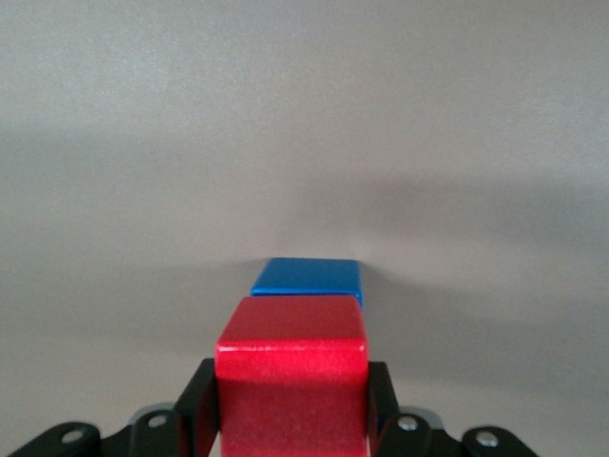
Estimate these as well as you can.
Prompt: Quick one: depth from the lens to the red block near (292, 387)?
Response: Its depth is about 14.1 centimeters.

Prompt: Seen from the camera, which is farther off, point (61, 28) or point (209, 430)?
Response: Point (61, 28), I'd say.

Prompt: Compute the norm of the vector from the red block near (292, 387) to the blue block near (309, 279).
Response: Around 6.8 centimeters.

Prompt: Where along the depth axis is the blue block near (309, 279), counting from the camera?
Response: 20.2 centimeters.

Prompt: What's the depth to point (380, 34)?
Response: About 20.9 centimeters.

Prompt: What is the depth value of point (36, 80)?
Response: 23.0 centimeters.

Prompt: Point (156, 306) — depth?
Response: It's about 24.8 centimeters away.

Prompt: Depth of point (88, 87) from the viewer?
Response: Looks like 22.8 centimeters.

